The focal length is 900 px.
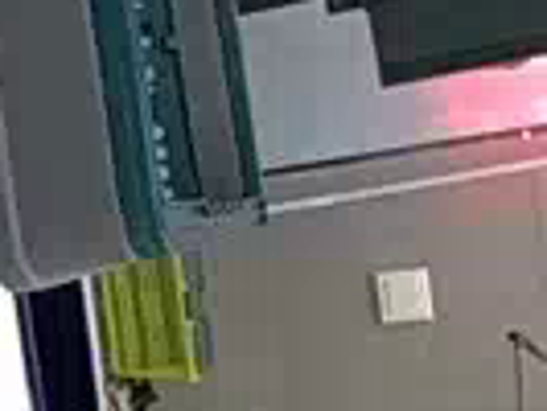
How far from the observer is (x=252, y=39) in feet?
7.624

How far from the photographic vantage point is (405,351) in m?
2.285

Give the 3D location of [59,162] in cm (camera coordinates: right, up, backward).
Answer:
(-6.8, 1.4, -27.4)

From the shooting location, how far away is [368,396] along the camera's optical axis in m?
2.293

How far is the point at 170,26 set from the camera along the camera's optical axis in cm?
56.6

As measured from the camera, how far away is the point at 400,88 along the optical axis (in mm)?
2300

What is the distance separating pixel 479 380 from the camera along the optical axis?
2.265 metres

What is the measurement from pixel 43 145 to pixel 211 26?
1.007 ft

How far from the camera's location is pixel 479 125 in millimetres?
2292

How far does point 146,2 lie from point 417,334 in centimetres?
182.1

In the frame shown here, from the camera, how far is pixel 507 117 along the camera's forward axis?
2286 mm

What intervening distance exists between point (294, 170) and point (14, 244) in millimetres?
2072

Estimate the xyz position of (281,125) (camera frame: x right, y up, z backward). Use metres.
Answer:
(0.010, 0.207, -2.332)

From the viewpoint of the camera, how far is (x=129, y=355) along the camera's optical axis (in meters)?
2.036

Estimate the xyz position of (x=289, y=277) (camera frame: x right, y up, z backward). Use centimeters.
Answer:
(3.0, -18.3, -232.7)
